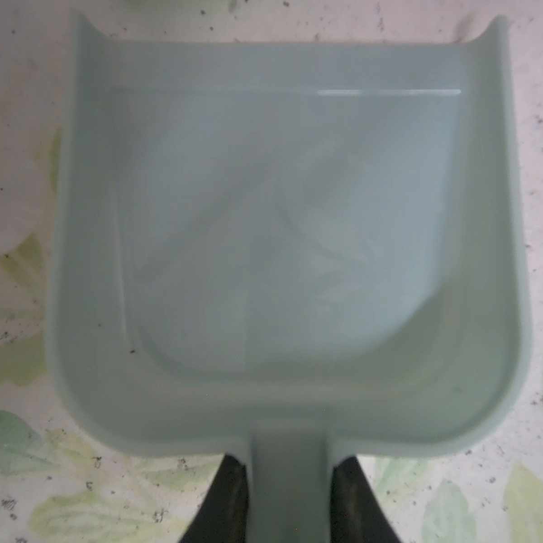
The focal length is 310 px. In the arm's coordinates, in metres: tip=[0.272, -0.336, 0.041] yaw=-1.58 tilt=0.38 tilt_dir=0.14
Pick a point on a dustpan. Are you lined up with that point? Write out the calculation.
Dustpan: at (214, 232)
Where the gripper would land: (287, 438)
Error right in the picture: about -0.028 m
Error up in the picture: about 0.059 m
Picture right, in the arm's axes = (cos(yaw), sin(yaw)) = (cos(-1.58), sin(-1.58)) = (-0.009, -1.000)
Picture up, in the arm's axes = (-sin(yaw), cos(yaw)) = (1.000, -0.009)
Move = error right * picture right + error up * picture up = -0.028 * (-0.009, -1.000) + 0.059 * (1.000, -0.009) = (0.059, 0.027) m
Target = tip + move = (0.272, -0.336) + (0.059, 0.027) = (0.331, -0.309) m
Distance to move = sqrt(0.059^2 + 0.027^2) = 0.065 m
Lined up (within 0.02 m)? 0.065 >= 0.02, so no
